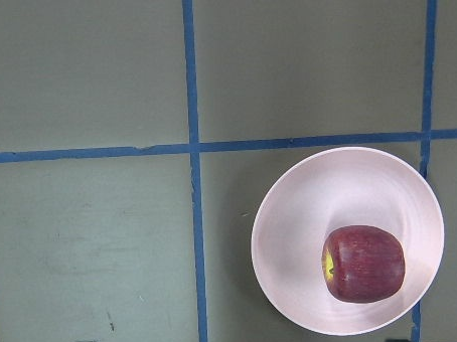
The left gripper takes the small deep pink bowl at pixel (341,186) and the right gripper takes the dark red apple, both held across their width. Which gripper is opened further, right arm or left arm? left arm
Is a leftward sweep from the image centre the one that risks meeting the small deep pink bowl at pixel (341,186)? no
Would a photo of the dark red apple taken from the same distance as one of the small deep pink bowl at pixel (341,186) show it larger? no
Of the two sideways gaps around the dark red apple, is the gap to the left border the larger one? yes
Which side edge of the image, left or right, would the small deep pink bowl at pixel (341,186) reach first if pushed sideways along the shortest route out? right
